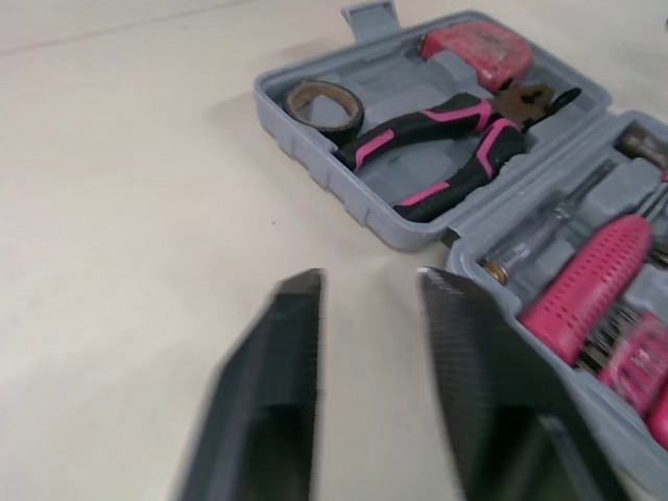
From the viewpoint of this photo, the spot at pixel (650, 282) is 7.1 inches away.
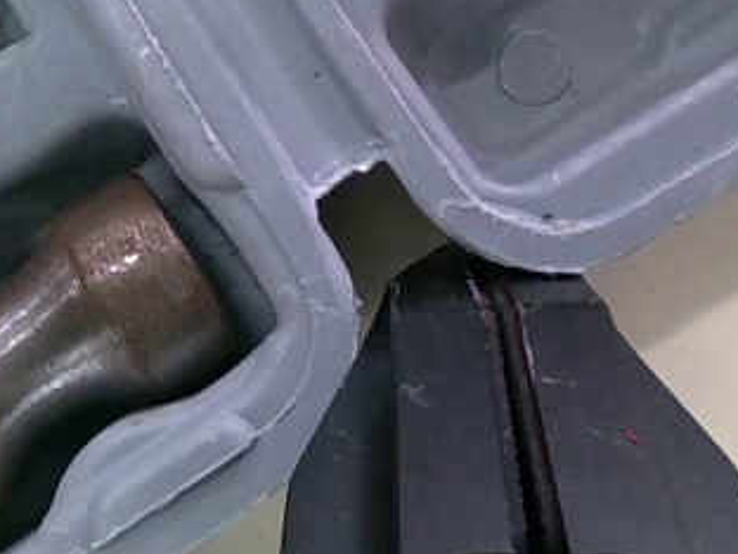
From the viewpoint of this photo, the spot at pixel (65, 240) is 3.4 inches away.
